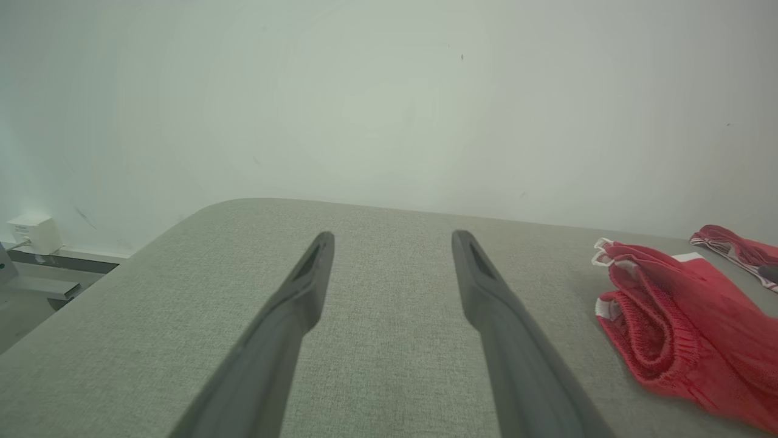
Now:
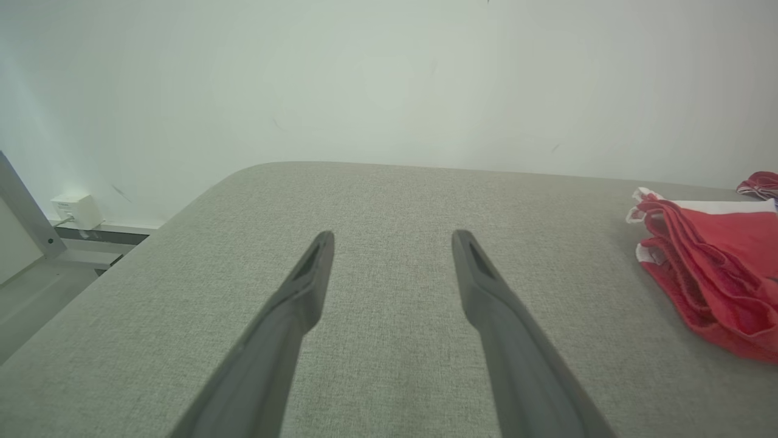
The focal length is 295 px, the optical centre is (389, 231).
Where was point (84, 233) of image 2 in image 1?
[40, 258]
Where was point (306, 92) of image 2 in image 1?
[285, 131]
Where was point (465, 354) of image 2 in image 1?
[421, 416]
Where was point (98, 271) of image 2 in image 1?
[52, 300]
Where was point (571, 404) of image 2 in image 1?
on the gripper
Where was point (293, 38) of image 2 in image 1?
[275, 80]
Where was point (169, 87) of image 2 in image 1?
[147, 117]
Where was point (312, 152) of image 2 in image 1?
[288, 188]
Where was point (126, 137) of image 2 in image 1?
[96, 163]
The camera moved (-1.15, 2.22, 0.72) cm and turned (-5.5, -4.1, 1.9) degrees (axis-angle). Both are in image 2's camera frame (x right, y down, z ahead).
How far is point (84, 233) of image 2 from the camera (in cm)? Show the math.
Same point in image 1: (40, 258)
Lens distortion: too large to triangulate
Estimated depth ≈ 73.7 cm
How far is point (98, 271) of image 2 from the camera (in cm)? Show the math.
Same point in image 1: (52, 300)
Lens distortion: too large to triangulate
Estimated depth ≈ 64.6 cm
